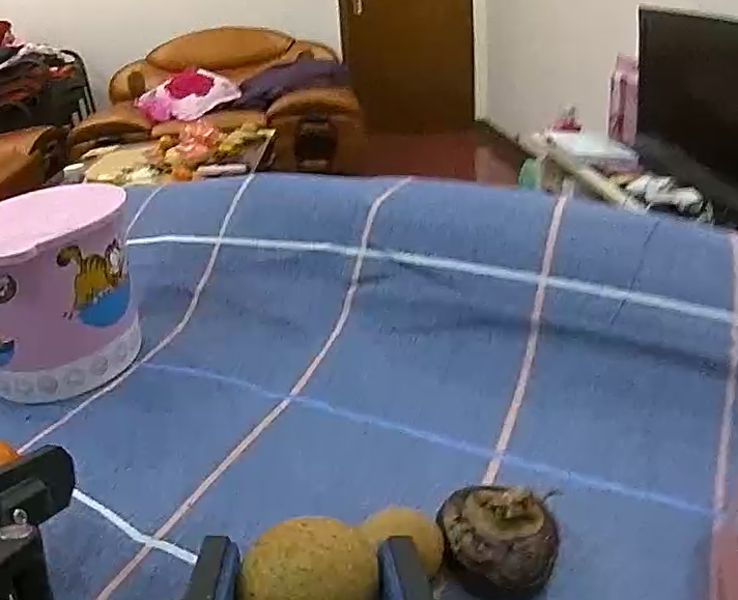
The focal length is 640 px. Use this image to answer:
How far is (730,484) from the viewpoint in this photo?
0.694 feet

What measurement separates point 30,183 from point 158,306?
2973 millimetres

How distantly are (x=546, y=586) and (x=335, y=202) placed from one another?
8.77 inches

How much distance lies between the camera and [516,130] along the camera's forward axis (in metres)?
3.662

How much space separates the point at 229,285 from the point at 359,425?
0.127m

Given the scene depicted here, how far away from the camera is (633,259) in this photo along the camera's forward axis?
0.272 m

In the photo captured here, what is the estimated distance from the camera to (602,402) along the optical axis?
0.811ft

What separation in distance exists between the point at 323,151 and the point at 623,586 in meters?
3.155

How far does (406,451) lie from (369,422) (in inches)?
0.87

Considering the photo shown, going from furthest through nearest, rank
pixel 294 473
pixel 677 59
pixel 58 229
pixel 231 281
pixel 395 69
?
pixel 395 69
pixel 677 59
pixel 231 281
pixel 58 229
pixel 294 473

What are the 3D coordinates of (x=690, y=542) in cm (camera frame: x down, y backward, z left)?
(8.0, -19.1, -11.5)

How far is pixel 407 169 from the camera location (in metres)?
3.533

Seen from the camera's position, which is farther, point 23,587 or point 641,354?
point 641,354

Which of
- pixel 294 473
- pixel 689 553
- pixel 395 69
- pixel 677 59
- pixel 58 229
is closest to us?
pixel 689 553

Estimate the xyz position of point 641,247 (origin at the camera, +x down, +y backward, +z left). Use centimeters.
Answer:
(-2.7, -27.5, -12.5)

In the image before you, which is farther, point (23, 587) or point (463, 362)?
point (463, 362)

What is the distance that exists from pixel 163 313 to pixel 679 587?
0.932ft

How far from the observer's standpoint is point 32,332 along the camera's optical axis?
0.835 ft

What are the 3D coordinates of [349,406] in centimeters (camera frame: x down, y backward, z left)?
(4.4, -25.9, 0.8)

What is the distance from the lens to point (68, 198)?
0.294m

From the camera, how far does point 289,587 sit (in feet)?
0.321

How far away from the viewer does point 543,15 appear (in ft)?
9.829

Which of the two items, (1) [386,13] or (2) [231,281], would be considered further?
(1) [386,13]
